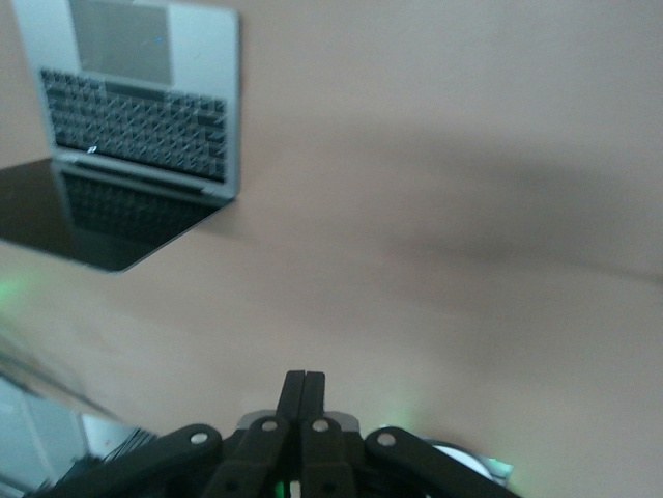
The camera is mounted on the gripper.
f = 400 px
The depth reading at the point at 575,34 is 0.350 m.
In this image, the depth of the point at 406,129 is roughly 0.425 m.
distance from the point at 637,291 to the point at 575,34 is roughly 0.273 m
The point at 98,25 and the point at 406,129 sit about 0.376 m from each other.
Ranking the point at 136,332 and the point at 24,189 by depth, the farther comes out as the point at 136,332.
